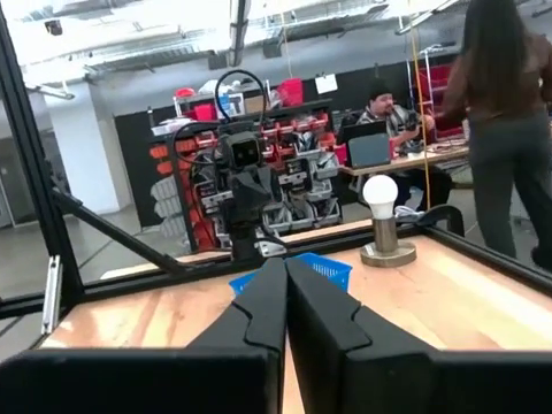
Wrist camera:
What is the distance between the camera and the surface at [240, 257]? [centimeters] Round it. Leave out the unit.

75

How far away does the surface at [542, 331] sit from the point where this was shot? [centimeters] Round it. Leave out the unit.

43

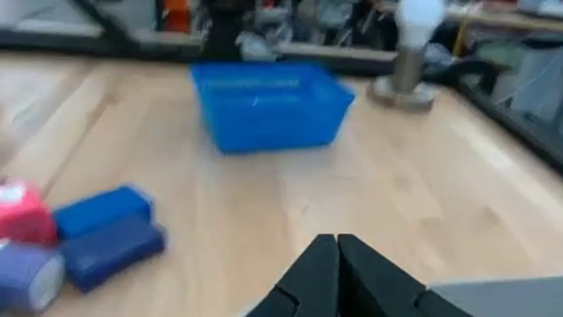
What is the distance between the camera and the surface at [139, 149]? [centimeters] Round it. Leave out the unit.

42

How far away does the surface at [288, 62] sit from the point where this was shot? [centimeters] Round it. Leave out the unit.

69

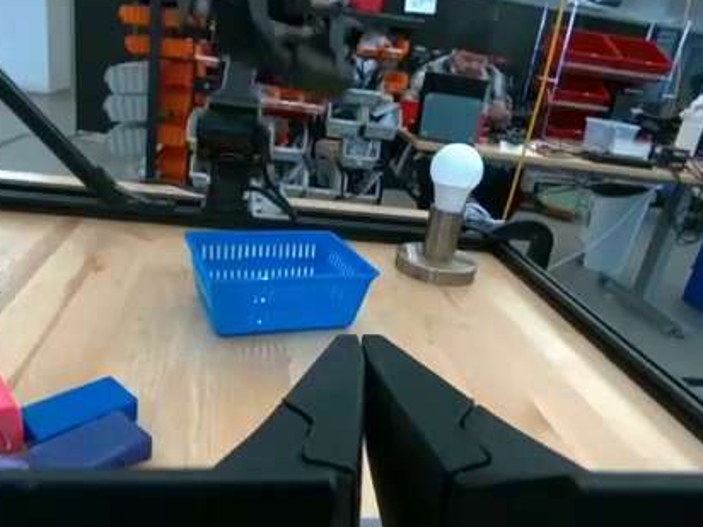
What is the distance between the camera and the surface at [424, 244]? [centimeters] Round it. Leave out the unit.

67

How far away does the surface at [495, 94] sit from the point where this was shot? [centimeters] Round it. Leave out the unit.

229

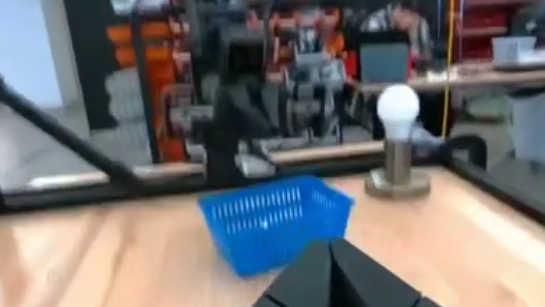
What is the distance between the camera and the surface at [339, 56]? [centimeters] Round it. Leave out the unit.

226

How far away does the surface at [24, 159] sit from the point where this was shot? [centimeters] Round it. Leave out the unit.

337

